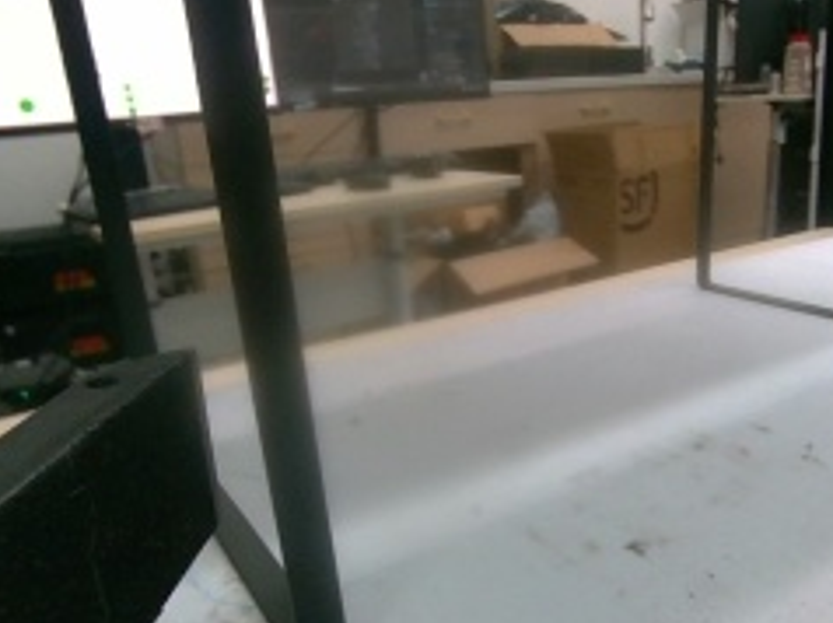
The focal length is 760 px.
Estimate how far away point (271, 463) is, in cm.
17.0
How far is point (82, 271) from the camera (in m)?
2.389
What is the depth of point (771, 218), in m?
3.193
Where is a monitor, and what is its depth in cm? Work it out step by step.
Location: (376, 12)
Opposite edges: (271, 30), (484, 20)
Apparent span = sqrt((484 - 271)^2 + (30 - 20)^2) = 213 px
Actual span: about 48.7 cm
Distance = focal length * actual span / apparent span = 760 * 48.7 / 213 = 173.8 cm
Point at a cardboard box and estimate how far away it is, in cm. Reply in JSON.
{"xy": [624, 166], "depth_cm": 266.9}
